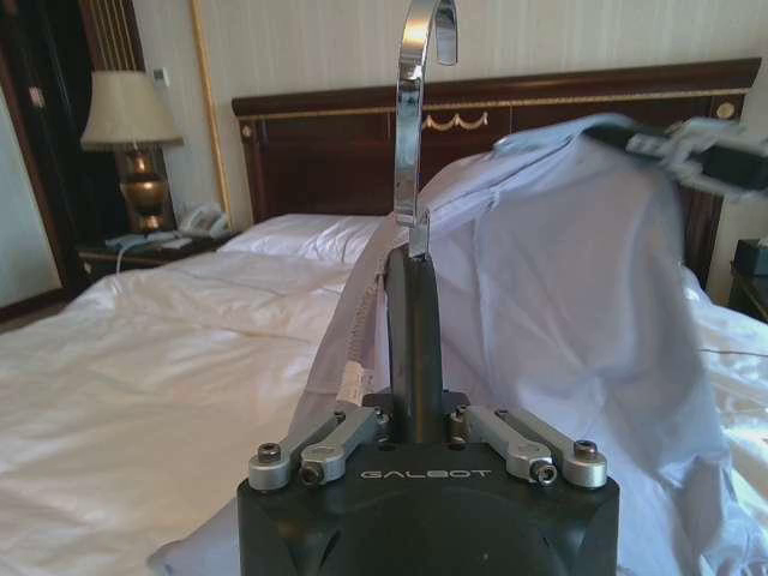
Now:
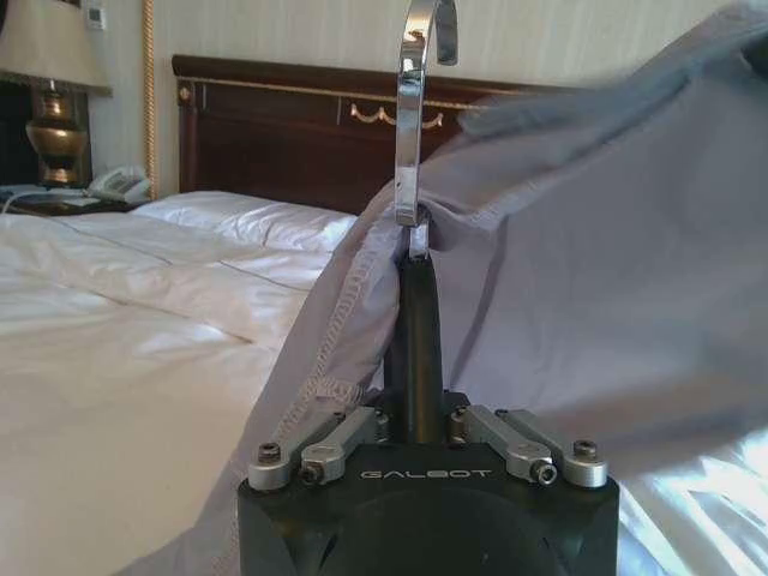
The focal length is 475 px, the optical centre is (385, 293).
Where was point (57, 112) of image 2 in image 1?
[142, 167]
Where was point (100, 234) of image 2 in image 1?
[214, 276]
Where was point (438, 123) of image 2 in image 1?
[484, 121]
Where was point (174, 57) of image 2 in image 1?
[233, 100]
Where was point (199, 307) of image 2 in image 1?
[317, 331]
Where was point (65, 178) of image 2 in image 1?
[156, 223]
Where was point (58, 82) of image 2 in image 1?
[140, 142]
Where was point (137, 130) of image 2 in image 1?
[208, 170]
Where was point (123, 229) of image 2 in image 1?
[228, 268]
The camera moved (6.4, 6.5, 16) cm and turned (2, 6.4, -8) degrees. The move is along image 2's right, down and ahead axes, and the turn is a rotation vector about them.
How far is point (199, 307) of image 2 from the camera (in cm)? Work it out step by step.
Same point in image 1: (317, 331)
Lens distortion: small
With the camera's turn undone = (317, 331) rotated by (-2, -6.4, 8) degrees = (256, 335)
Shift in x = 256 − 199 = 57 px
Pixels from centre = 256 − 385 = -129 px
Depth = (focal length × move right − pixels from centre × move ahead) / shift = (475 × 6.4 − (-129) × 16) / 57 = (3040 − (-2064)) / 57 = 5104 / 57 = 89.5 cm
